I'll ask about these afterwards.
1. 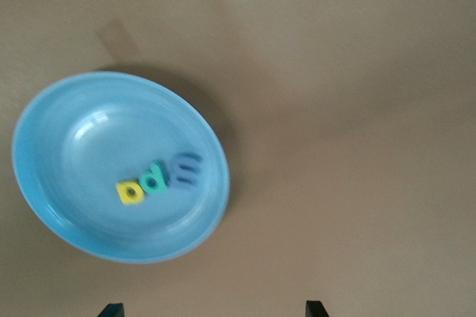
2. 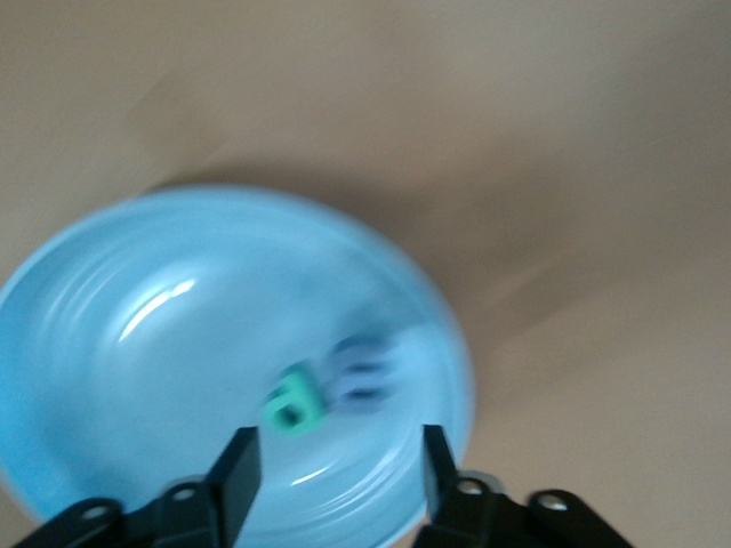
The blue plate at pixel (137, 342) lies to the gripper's left.
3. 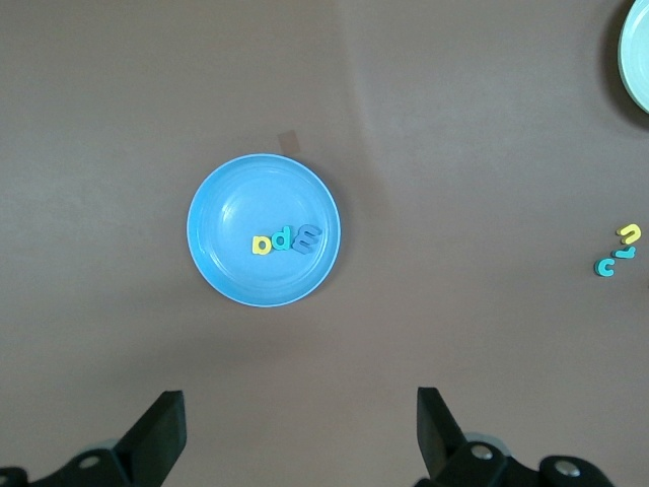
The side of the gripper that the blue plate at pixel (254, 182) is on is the left.
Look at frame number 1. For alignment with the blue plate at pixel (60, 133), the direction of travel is left.
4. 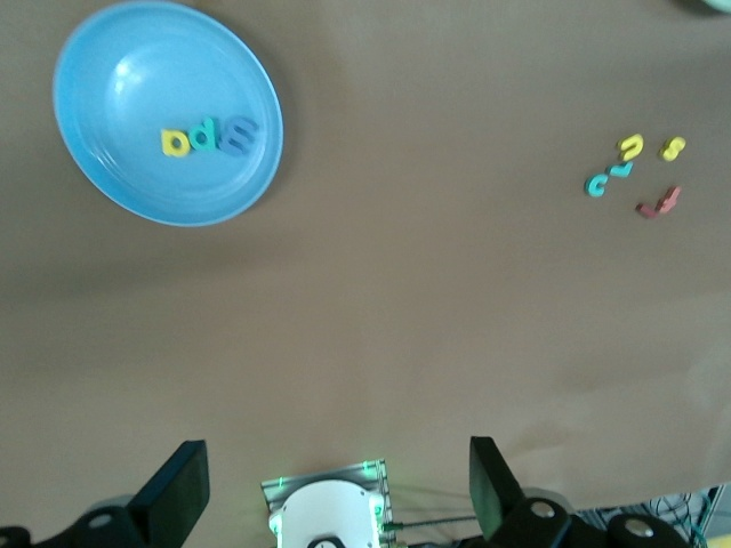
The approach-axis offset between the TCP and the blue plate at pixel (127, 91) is 26 centimetres.
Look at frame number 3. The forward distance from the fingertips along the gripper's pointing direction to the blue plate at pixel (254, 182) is 36 centimetres.
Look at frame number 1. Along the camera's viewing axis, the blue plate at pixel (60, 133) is 28 centimetres out.
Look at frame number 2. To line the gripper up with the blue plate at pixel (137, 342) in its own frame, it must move 3 centimetres up.
